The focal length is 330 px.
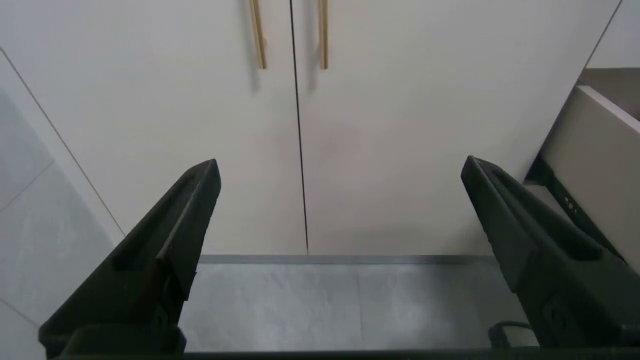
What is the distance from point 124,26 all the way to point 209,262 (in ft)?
1.926

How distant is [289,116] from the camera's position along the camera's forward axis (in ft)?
1.601

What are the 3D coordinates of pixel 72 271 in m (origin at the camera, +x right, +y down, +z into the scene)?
(-0.432, 0.152, 0.567)

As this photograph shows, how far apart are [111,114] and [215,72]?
176 millimetres

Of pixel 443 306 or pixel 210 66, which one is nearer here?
pixel 210 66

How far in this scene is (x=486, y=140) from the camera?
0.524 m

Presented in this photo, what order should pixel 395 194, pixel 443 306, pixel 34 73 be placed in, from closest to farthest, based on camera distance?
pixel 34 73, pixel 395 194, pixel 443 306

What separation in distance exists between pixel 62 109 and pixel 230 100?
0.243 m

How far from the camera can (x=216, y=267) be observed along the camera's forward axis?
836mm

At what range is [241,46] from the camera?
0.415 metres

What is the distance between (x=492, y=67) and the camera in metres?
0.440

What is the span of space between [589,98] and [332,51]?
0.373 meters

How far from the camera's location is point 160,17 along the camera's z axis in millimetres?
389

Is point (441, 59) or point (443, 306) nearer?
point (441, 59)

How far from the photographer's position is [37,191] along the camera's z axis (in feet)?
1.632

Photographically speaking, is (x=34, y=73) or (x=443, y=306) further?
(x=443, y=306)

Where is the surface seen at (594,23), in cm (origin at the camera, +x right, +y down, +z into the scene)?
(34.9, -20.4, 40.5)

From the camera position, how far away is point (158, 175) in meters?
0.557

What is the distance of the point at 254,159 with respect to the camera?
54.1 centimetres

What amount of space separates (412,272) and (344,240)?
0.240 m

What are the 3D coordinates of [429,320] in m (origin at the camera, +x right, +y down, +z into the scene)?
(0.253, 0.308, 0.737)

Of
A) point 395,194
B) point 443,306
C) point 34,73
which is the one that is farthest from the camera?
point 443,306

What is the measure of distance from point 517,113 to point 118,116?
0.598 metres
